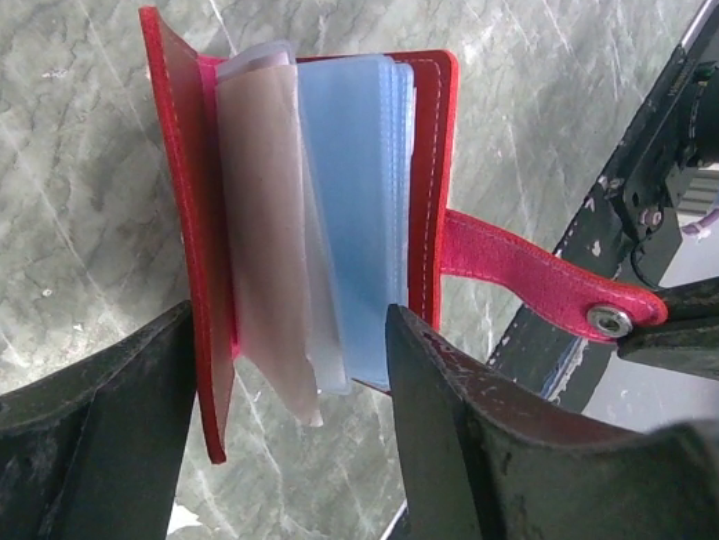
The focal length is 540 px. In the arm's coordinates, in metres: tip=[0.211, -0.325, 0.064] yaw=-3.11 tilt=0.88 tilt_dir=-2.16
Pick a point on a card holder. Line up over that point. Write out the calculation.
Card holder: at (291, 165)
Going straight down, the gripper lands at: (318, 318)
Offset right in the picture ≈ -0.009 m
Offset up in the picture ≈ 0.042 m
Picture right, in the arm's axes = (cos(yaw), sin(yaw)) = (cos(-3.11), sin(-3.11)) = (-1.000, -0.032)
Picture up, in the arm's axes = (-sin(yaw), cos(yaw)) = (0.032, -1.000)
Move = offset right × picture right + offset up × picture up = -0.009 × (-1.000, -0.032) + 0.042 × (0.032, -1.000) = (0.010, -0.042) m
New position = tip + move = (0.211, -0.325) + (0.010, -0.042) = (0.221, -0.367) m
Distance to move = √(0.010² + (-0.042)²) = 0.043 m
Already lined up (within 0.02 m)? 0.043 ≥ 0.02, so no
